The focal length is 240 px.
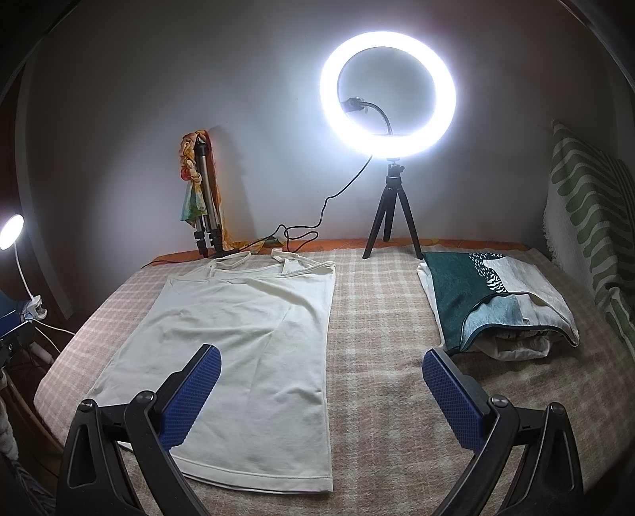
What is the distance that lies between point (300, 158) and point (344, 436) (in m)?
0.55

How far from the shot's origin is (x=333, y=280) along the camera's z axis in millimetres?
450

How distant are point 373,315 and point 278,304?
15.3 cm

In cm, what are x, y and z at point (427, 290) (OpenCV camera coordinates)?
(18.1, 2.5, 38.4)

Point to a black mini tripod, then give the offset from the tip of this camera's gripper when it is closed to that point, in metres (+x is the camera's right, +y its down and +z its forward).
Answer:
[393,181], offset (0.149, -0.227, 0.325)

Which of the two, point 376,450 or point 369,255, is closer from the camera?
point 376,450

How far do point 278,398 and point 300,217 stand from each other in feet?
1.52

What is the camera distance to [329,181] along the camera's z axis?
1.820 ft

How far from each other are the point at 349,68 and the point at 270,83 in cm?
18.8

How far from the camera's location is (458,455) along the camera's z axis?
0.528ft

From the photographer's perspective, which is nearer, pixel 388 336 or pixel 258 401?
pixel 258 401

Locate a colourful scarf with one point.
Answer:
(199, 198)

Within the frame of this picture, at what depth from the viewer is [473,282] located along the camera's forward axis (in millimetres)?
323

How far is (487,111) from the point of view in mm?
398

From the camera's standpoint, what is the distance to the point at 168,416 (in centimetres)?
5.9

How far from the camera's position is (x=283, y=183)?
0.57 m

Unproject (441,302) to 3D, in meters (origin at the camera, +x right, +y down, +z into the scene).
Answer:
(0.166, 0.036, 0.303)

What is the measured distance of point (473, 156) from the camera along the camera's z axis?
472 mm

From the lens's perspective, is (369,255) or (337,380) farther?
(369,255)
